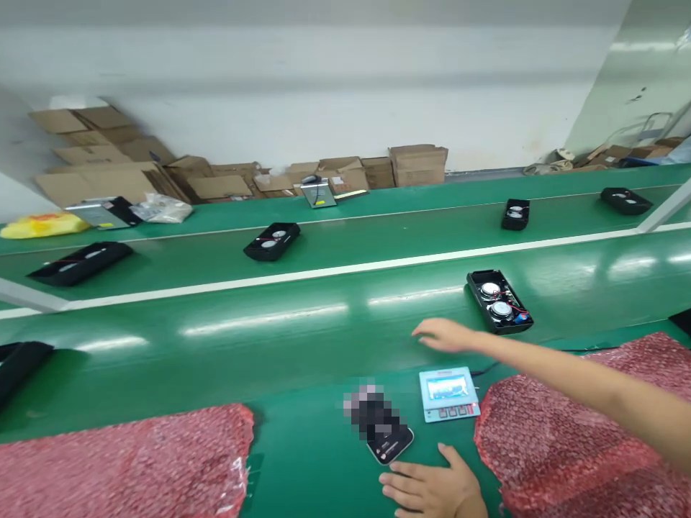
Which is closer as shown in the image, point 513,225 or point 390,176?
point 513,225

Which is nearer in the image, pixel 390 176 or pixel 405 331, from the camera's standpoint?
pixel 405 331

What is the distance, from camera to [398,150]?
250.9 centimetres

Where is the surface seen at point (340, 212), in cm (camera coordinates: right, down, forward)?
(-1.4, -31.9, 124.8)

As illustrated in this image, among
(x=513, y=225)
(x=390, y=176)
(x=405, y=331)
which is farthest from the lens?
(x=390, y=176)

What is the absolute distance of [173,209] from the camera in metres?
1.50

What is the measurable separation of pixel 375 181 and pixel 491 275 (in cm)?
298.4

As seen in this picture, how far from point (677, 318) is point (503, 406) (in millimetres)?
583

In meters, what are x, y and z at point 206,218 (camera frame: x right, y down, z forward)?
(-0.679, -0.286, 1.515)

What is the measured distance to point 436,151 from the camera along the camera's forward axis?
2.47 metres

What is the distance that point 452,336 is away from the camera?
0.39 m

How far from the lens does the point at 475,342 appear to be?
358mm

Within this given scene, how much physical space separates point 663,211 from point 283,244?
1.43m

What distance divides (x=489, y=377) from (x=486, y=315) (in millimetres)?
176

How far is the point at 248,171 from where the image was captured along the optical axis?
342.0 cm

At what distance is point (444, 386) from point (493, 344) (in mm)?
160

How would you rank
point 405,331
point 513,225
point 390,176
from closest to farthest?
1. point 405,331
2. point 513,225
3. point 390,176

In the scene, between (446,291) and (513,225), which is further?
(513,225)

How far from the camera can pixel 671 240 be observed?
1.871 feet

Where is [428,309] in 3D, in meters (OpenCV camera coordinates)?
(0.233, 0.196, 0.618)

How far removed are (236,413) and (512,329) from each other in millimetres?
622

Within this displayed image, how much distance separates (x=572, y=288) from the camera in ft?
1.70

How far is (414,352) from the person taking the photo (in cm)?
55.2
